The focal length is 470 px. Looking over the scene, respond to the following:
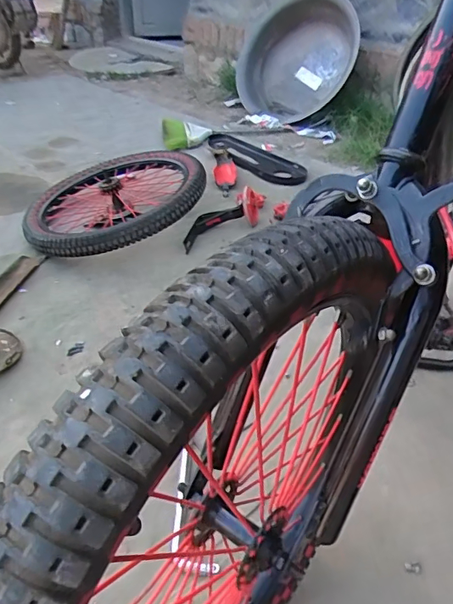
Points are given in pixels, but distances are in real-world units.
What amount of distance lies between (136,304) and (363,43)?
1.463 metres

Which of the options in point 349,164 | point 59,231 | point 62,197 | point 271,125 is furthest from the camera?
point 271,125

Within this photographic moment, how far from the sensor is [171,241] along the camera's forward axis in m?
1.249

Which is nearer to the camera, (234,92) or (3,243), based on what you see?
(3,243)

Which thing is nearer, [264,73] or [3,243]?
[3,243]

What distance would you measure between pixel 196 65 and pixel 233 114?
2.032ft

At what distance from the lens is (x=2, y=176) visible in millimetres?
1593

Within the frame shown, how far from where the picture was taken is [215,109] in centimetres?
239.0

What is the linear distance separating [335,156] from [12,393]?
1.460m

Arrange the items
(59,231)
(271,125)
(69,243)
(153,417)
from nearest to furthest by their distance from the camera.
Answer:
(153,417)
(69,243)
(59,231)
(271,125)

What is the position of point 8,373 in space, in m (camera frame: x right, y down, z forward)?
(-0.384, 0.126, 0.831)

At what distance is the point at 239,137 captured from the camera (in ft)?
6.418

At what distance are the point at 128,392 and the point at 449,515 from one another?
64.0cm

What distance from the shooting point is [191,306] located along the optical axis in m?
0.203

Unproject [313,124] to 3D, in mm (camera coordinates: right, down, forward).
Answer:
(369, -754, 2008)

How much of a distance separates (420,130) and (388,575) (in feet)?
1.765

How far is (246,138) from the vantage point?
193.5 centimetres

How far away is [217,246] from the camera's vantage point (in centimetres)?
130.9

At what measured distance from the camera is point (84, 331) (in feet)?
3.138

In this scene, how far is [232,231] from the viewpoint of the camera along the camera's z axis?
4.384ft

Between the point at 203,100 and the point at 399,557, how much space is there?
235.8cm

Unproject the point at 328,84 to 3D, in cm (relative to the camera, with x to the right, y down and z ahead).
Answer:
(45.6, -97.1, 211.1)

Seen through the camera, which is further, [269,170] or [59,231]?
[269,170]
